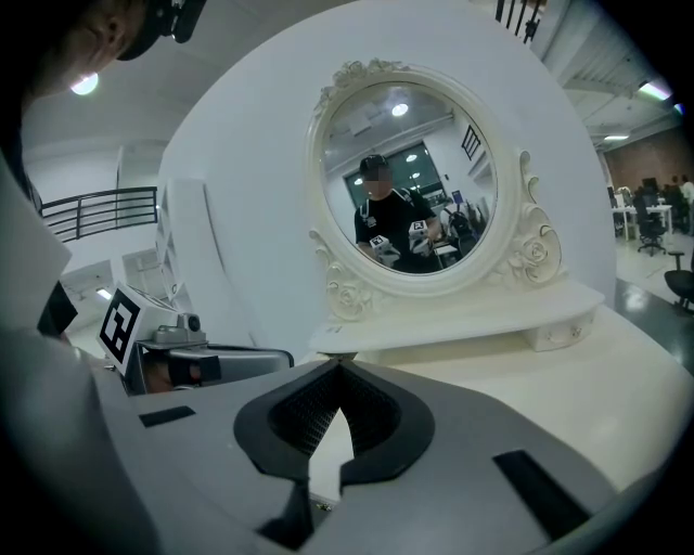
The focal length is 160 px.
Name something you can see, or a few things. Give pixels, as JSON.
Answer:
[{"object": "small shut drawer", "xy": [557, 332]}]

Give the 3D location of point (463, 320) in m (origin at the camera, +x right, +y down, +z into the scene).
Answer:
(0.266, 0.093, 0.318)

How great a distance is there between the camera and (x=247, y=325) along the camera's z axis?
2.971 feet

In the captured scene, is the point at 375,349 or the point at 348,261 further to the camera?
the point at 348,261

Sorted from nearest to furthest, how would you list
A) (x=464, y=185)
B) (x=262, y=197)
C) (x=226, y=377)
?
(x=226, y=377)
(x=464, y=185)
(x=262, y=197)

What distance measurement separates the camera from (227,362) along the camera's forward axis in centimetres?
10.4

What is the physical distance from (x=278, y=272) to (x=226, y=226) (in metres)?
0.480

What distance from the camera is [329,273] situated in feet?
1.668

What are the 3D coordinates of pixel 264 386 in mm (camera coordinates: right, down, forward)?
(-38, 51, 64)

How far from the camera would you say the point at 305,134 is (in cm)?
40.3

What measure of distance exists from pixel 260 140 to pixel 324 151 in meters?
0.392

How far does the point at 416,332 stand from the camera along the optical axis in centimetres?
35.0

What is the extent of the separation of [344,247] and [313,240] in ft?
0.349

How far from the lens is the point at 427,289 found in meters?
0.388

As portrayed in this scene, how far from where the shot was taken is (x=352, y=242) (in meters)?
0.474

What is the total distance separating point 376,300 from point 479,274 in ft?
0.907

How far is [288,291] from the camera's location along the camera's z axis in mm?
662

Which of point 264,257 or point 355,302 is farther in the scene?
point 264,257
